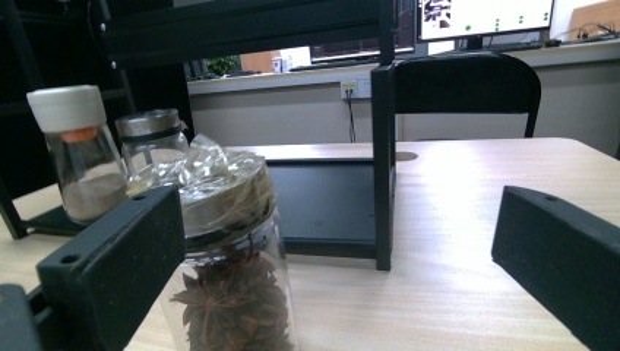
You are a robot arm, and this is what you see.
Is the width of the white lid at (67, 106) smaller than 30 mm? (Y/N)

N

To get the silver lid at (158, 120) to the horizontal middle of the wrist-camera image, which way does it need to be moved sideways?

right

Is it left or right that the white lid at (67, 106) needs to move in order to be horizontally centred in the image?

right

